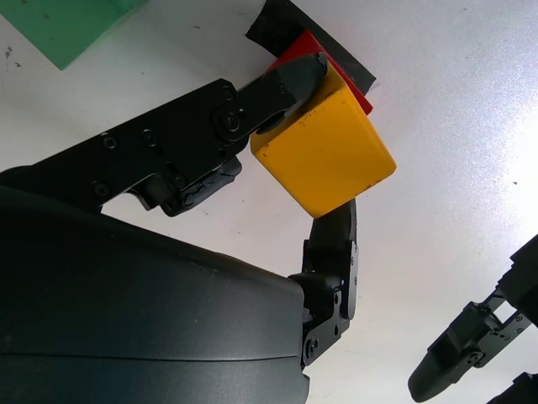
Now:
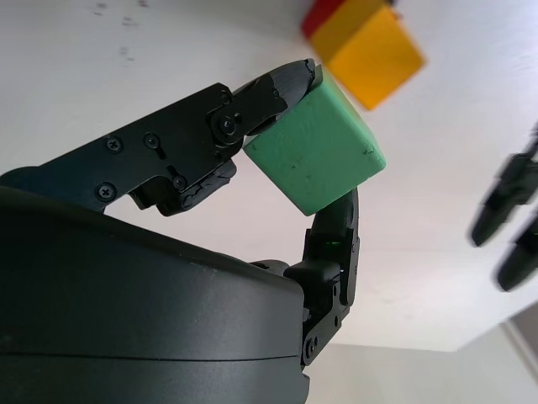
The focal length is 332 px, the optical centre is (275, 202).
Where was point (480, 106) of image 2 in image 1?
[438, 217]
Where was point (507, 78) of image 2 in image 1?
[469, 196]
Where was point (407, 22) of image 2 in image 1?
[376, 111]
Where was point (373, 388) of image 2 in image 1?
out of view
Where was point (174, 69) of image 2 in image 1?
[76, 93]
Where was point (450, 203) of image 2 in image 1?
[389, 309]
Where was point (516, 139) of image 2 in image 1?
[467, 257]
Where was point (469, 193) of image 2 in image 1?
[410, 302]
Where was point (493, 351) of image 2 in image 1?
out of view
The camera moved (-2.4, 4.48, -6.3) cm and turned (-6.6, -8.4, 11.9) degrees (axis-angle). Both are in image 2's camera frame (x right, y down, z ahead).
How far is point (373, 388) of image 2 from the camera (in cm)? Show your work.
Match in image 1: out of view, so can't triangulate
Estimated depth ≈ 67.9 cm
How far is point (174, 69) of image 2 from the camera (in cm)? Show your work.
Match in image 1: (76, 93)
Lens distortion: small
With the camera's turn undone = (76, 93) rotated by (6.6, 8.4, -11.9) degrees = (111, 97)
Disparity in x = 111 − 174 = -63 px
Pixels from centre = 111 − 275 = -164 px
Depth = (focal length × move right − pixels from centre × move ahead) / disparity = (332 × (-2.4) − (-164) × (-6.3)) / (-63) = (-796.8 − 1033.2) / (-63) = -1830 / (-63) = 29.0 cm
